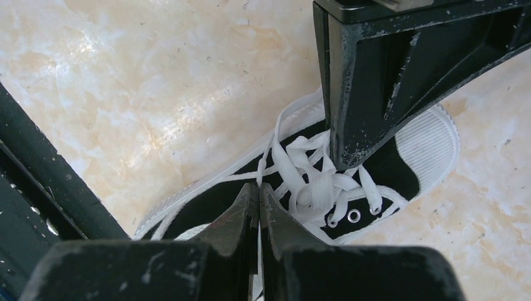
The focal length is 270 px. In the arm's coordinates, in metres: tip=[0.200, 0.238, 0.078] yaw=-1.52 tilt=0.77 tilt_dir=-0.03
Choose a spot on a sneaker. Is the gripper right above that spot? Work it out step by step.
Sneaker: at (340, 203)
Where the gripper would land: (253, 169)
Offset right in the image ≈ 0.050 m
Offset up in the image ≈ -0.012 m
Image right, in the arm's axes = (cos(yaw), sin(yaw)) = (cos(-1.52), sin(-1.52)) = (0.051, -0.999)
Image up, in the arm's axes = (-sin(yaw), cos(yaw)) = (0.999, 0.051)
Move = offset right × image right + offset up × image up = 0.050 × (0.051, -0.999) + (-0.012) × (0.999, 0.051) = (-0.009, -0.051) m
New position = tip + move = (0.200, 0.238) + (-0.009, -0.051) = (0.191, 0.187) m
Distance to move = √((-0.009)² + (-0.051)²) = 0.052 m
Lined up (within 0.02 m)? 0.052 ≥ 0.02, so no
